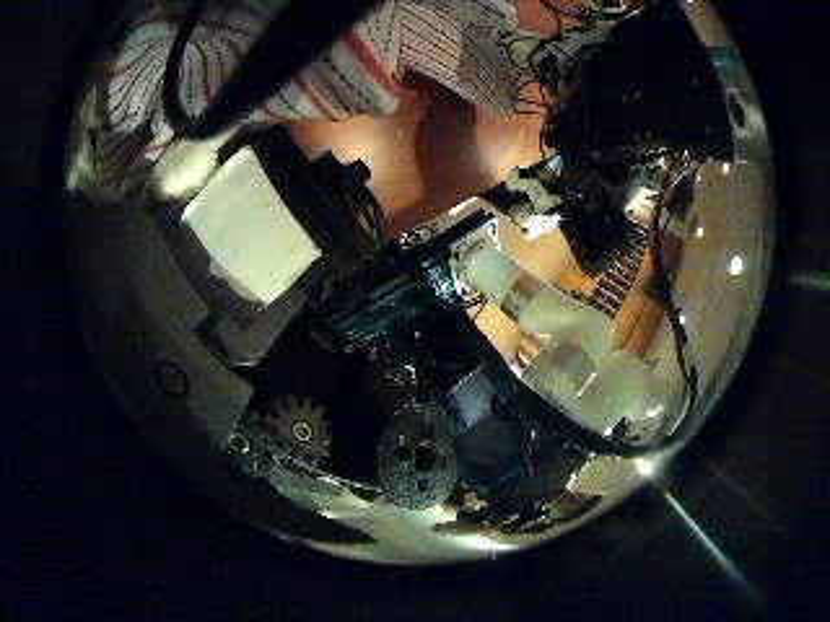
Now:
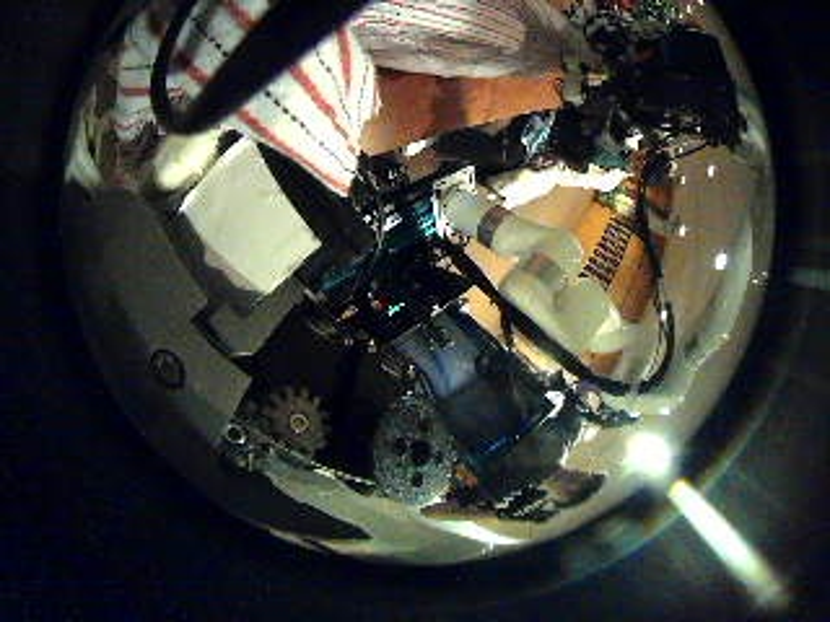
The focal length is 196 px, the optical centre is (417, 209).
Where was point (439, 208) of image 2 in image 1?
[458, 272]
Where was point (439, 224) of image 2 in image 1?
[458, 283]
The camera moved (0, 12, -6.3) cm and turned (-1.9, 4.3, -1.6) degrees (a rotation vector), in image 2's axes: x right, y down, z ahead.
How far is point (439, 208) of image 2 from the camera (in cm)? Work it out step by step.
Same point in image 1: (458, 272)
Lens distortion: small
With the camera's turn undone = (458, 272) rotated by (1.9, -4.3, 1.6) degrees = (441, 265)
Disparity in y = 265 − 208 = 57 px
Pixels from centre = 265 − 209 = 56 px
Depth = (focal length × move down − pixels from centre × move ahead) ÷ disparity = (196 × 12 − 56 × (-6.3)) ÷ 57 = (2352 − (-352.8)) ÷ 57 = 2704.8 ÷ 57 = 47.5 cm
